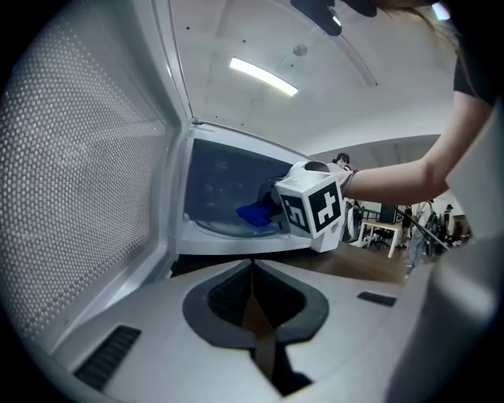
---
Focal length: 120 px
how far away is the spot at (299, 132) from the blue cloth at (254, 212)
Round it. About 3.80 m
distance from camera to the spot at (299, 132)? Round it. About 3.13 m
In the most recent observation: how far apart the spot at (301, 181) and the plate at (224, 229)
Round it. About 0.22 m
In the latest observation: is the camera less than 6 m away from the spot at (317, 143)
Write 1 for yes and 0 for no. 1
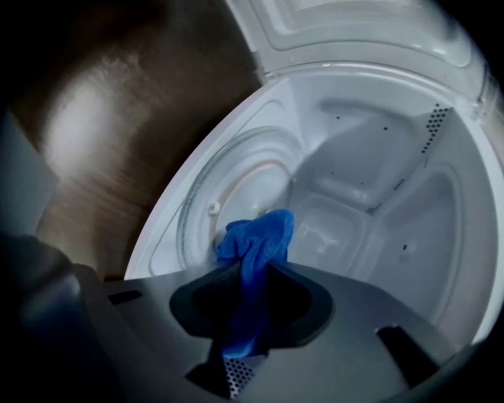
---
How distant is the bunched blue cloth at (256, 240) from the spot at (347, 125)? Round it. About 0.19 m
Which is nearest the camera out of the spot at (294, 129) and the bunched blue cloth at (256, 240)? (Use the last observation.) The bunched blue cloth at (256, 240)
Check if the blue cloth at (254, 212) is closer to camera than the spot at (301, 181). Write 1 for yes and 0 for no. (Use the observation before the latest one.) 0
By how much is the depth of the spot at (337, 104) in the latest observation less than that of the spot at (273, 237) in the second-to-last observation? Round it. 0.18 m
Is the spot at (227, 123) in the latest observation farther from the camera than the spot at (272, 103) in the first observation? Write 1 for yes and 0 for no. 0
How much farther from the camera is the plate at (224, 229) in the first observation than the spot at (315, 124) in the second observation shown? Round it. 0.15 m
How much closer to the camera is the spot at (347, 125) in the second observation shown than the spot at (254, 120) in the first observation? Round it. 3.51 m
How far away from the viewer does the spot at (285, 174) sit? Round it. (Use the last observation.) About 0.19 m
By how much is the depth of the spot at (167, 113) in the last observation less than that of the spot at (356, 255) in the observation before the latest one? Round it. 0.21 m
